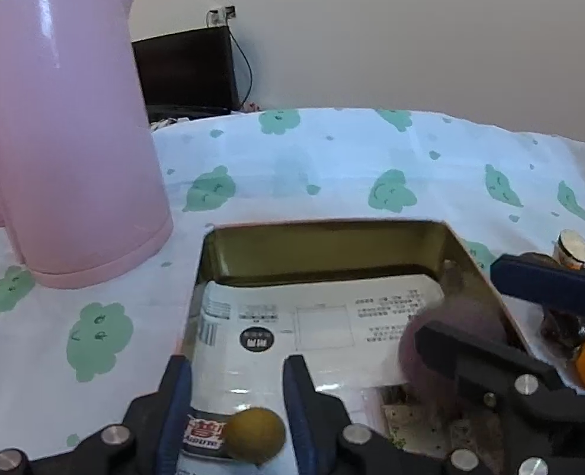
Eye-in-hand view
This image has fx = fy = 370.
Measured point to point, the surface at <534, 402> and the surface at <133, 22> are 2.566 m apart.
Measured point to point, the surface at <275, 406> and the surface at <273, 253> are 0.093 m apart.
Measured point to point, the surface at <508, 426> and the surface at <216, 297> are 0.174 m apart.
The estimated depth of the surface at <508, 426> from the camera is 0.074 m.
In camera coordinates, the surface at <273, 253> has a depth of 0.218 m.
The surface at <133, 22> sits 1.899 m from the camera.
